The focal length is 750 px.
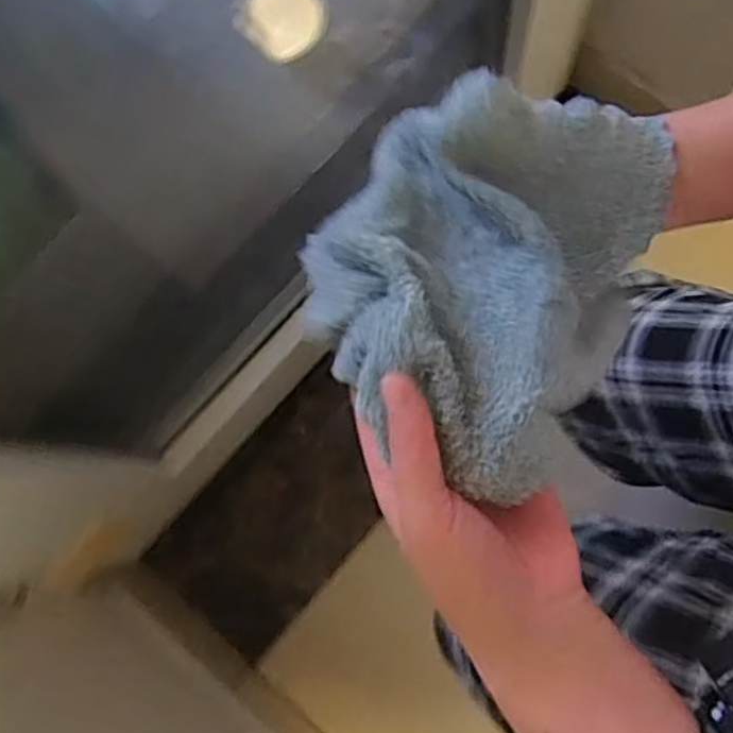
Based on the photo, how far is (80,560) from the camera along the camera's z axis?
0.653 m

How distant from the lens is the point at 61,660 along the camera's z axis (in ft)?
2.077

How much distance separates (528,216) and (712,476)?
31.2 cm

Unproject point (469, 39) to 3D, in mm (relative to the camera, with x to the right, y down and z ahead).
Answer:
(137, -420, 933)

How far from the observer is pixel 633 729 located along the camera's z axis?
0.849 ft

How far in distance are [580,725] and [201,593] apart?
23.98 inches

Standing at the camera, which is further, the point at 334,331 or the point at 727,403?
the point at 727,403

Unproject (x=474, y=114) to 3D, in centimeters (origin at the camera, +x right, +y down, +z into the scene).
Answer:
(4.6, -10.4, 29.9)

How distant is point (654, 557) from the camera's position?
468mm

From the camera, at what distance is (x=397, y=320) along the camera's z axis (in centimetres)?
27.7

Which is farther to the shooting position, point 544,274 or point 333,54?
point 333,54

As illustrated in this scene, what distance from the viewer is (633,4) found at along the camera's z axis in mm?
754

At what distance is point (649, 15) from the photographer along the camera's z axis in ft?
2.455

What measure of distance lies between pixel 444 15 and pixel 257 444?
0.558 metres

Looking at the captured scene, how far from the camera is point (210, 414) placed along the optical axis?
2.202 feet

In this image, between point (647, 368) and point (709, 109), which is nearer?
point (709, 109)

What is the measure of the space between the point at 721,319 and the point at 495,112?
284mm

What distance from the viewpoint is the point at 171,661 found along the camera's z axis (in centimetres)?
70.9

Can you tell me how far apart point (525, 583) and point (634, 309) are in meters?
0.320

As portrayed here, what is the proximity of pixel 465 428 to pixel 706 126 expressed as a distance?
195 mm

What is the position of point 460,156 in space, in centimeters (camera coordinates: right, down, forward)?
(4.1, -8.8, 30.6)

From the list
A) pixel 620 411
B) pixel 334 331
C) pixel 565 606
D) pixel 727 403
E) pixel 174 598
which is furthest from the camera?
pixel 174 598

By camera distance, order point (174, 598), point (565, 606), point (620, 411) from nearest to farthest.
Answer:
point (565, 606) < point (620, 411) < point (174, 598)
